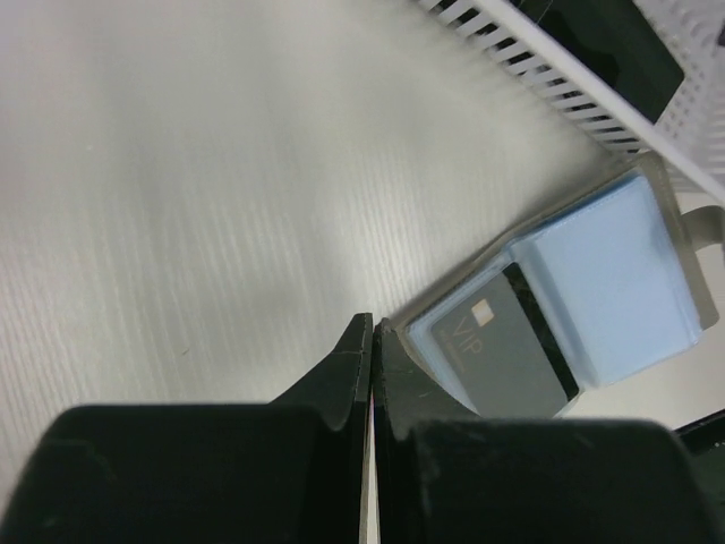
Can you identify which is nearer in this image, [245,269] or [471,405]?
[245,269]

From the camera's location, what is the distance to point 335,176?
0.182m

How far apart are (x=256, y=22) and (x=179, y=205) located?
75 mm

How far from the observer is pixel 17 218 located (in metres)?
0.149

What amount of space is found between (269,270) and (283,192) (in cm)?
3.2

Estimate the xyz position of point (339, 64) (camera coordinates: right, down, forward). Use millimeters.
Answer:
(-12, -84, 177)

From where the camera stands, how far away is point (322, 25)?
17.3 centimetres

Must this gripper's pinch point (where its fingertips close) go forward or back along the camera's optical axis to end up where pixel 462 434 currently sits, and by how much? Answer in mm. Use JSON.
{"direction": "back", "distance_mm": 117}

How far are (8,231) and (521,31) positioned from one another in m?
0.192

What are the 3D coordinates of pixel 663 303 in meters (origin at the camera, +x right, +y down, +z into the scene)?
(0.145, 0.015, 0.215)

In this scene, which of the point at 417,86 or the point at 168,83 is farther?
the point at 417,86

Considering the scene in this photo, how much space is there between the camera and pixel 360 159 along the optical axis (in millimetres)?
185

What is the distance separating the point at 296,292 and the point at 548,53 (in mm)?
133

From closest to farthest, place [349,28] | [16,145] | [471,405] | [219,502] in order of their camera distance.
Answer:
[219,502] < [16,145] < [349,28] < [471,405]

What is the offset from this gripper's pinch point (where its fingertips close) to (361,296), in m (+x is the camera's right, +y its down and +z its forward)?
(-0.004, -0.009, 0.044)

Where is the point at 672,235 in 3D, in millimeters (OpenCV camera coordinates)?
(146, -18, 211)

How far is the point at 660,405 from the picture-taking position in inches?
10.51

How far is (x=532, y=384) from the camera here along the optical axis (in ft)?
0.715

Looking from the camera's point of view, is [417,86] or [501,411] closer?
[417,86]

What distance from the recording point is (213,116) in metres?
0.164

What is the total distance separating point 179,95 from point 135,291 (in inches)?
2.90

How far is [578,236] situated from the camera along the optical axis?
0.668 feet

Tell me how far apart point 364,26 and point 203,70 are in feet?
0.218

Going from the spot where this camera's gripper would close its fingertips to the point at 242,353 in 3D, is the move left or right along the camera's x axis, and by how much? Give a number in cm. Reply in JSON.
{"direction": "left", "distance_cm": 5.2}

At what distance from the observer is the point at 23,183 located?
14.8 centimetres

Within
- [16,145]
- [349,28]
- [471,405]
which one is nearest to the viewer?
[16,145]

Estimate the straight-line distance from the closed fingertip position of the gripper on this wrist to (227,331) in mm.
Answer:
64
